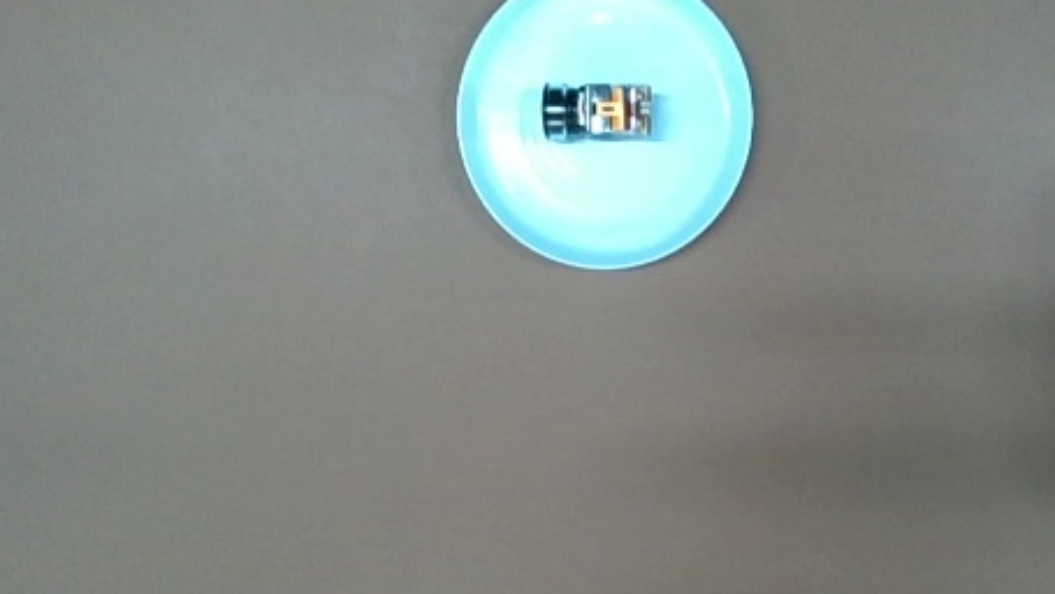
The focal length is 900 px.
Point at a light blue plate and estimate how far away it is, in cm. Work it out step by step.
Location: (678, 200)
Opposite edges: (457, 130), (752, 103)
Span in pixels = √((752 - 457)² + (130 - 103)²) = 296 px
Physical span ≈ 18.7 cm
Distance = focal length × physical span / span in pixels = 900 × 18.7 / 296 = 56.9 cm
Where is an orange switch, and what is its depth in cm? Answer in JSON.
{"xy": [601, 110], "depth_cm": 54.4}
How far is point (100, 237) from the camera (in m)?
0.594
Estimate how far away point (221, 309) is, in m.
0.603
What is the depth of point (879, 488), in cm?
62.4
